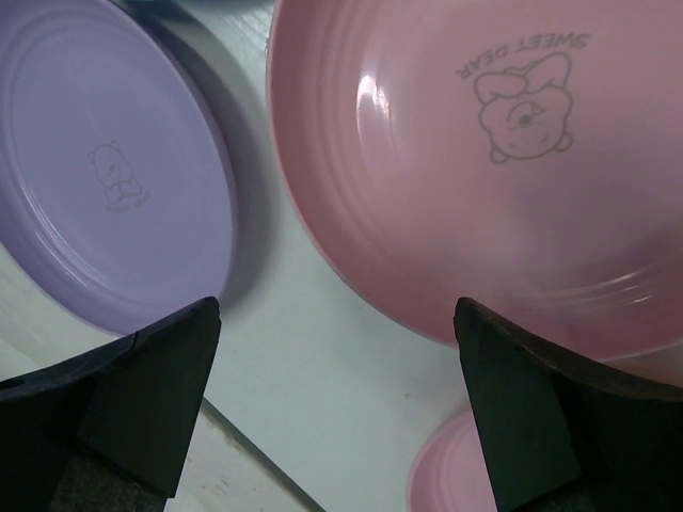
Along where the gripper points, the separation between its tips and the lilac plate @ (117, 200) is 10.8 cm.
Along where the gripper points, the separation between its tips and the pink plate @ (482, 149) is 6.2 cm.
Relative to my fingers, the pink plate @ (482, 149) is on my right.
